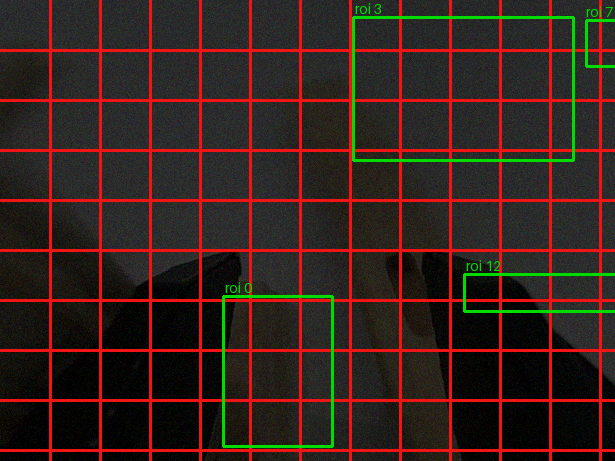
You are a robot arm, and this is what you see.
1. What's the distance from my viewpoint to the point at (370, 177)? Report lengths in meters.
0.153 meters
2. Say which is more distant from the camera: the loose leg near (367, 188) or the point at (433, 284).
the loose leg near (367, 188)
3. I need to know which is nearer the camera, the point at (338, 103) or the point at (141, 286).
the point at (141, 286)
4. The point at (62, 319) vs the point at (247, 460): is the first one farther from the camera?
no
